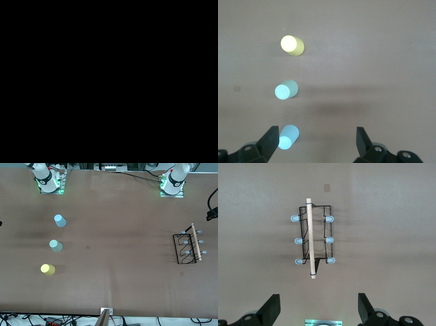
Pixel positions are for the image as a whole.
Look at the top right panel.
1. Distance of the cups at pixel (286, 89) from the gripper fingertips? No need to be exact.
34 cm
